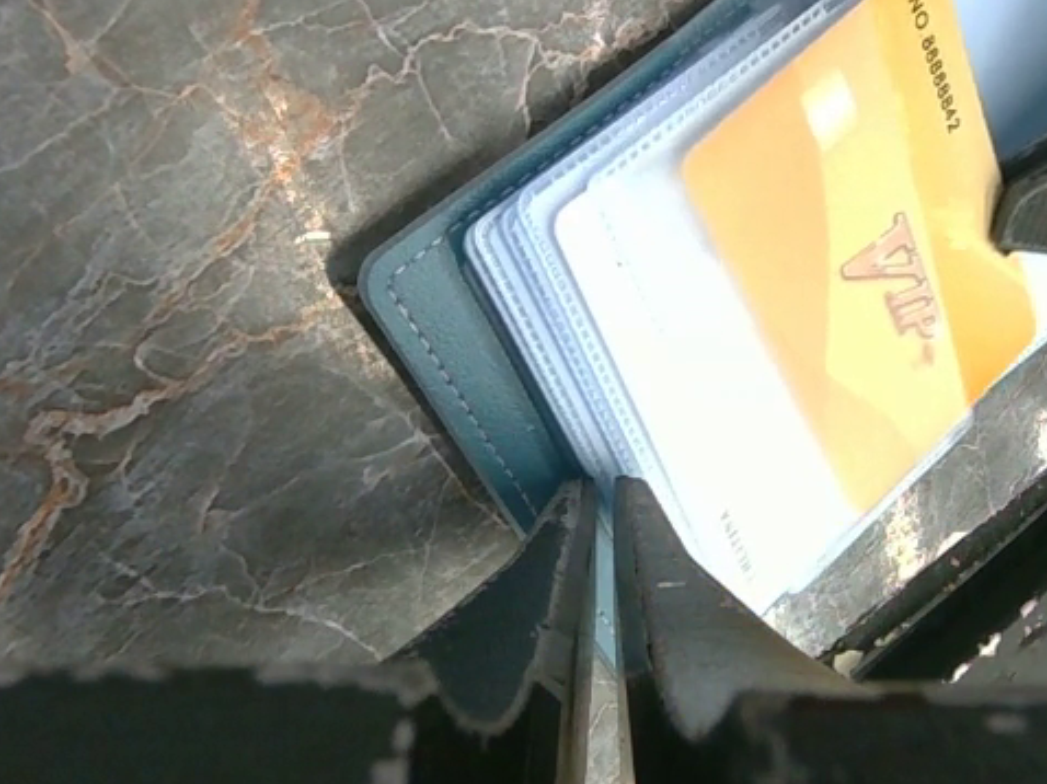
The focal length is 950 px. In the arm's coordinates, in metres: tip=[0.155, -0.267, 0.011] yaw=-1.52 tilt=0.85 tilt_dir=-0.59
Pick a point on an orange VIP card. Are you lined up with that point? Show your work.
Orange VIP card: at (840, 178)
Where the gripper would land if it went straight down: (579, 490)
Offset right in the image ≈ 0.039 m
Offset up in the image ≈ 0.049 m
Image right, in the arm's axes = (cos(yaw), sin(yaw)) = (cos(-1.52), sin(-1.52)) = (0.051, -0.999)
Image up, in the arm's axes = (-sin(yaw), cos(yaw)) = (0.999, 0.051)
Move = offset right × image right + offset up × image up = 0.039 × (0.051, -0.999) + 0.049 × (0.999, 0.051) = (0.051, -0.036) m
New position = tip + move = (0.155, -0.267) + (0.051, -0.036) = (0.206, -0.303) m
Distance to move = √(0.051² + (-0.036)²) = 0.062 m
Lined up (within 0.02 m)? 0.062 ≥ 0.02, so no
